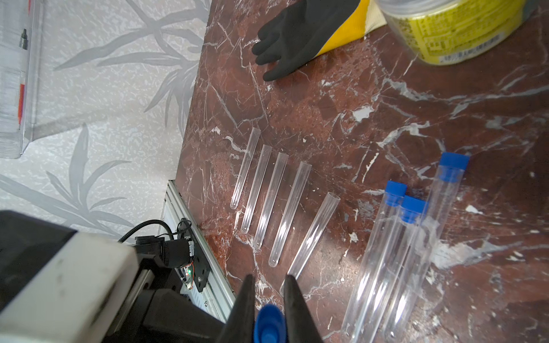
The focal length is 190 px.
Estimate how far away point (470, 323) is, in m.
0.140
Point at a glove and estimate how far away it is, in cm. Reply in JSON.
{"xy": [313, 26], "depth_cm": 24.4}
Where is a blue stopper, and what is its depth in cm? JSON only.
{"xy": [412, 205], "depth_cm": 16.0}
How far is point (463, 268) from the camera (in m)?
0.145
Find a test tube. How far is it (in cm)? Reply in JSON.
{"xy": [302, 175], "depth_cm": 25.5}
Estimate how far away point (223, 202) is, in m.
0.412
